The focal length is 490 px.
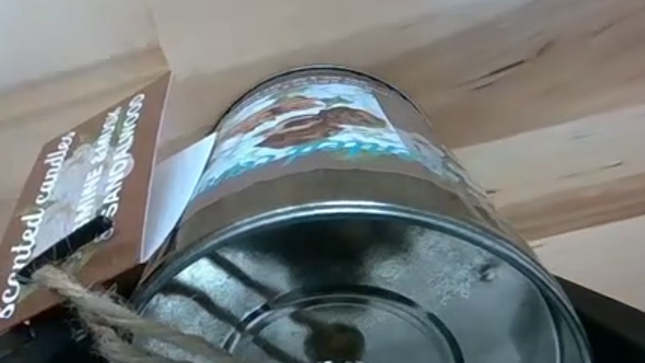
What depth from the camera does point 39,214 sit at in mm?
99

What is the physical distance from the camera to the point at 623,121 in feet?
0.568

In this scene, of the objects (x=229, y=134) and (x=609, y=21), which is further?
(x=609, y=21)

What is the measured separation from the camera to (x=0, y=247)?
0.094 meters

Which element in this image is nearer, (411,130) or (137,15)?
(411,130)

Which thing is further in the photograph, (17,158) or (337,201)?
(17,158)

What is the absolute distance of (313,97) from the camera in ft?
0.361

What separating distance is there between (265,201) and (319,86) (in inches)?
2.29

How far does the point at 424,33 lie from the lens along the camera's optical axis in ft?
0.483

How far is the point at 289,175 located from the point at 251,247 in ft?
0.043

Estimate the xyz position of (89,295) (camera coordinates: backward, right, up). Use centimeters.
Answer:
(-7.0, -3.5, -1.7)

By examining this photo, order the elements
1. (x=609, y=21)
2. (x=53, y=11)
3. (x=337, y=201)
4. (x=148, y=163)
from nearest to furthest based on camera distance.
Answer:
1. (x=337, y=201)
2. (x=148, y=163)
3. (x=53, y=11)
4. (x=609, y=21)

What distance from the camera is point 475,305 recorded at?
0.235ft

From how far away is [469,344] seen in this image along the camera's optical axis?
2.92 inches

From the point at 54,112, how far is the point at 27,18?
0.087ft

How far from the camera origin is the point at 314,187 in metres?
0.068

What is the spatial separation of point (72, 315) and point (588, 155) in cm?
17.1

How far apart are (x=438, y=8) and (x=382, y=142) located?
7.6 cm

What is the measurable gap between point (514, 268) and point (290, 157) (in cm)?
3.7

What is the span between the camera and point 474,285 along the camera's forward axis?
2.77 inches

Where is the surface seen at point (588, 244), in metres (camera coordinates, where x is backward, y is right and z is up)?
(-0.199, 0.104, -0.025)

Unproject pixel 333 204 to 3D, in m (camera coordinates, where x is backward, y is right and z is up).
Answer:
(-0.064, 0.001, -0.003)

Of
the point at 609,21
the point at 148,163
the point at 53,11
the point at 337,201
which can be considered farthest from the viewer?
the point at 609,21
